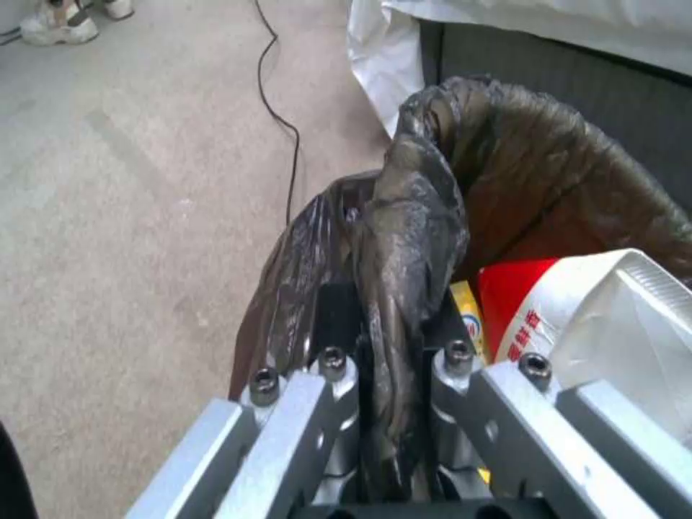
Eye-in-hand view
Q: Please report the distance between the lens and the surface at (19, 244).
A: Relative to the camera, the surface at (19, 244) sits at a depth of 74.6 centimetres.
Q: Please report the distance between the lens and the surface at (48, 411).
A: Relative to the camera, the surface at (48, 411) sits at a depth of 55.1 centimetres.
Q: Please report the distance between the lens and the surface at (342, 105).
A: Relative to the camera, the surface at (342, 105) sits at a depth of 98.6 centimetres.
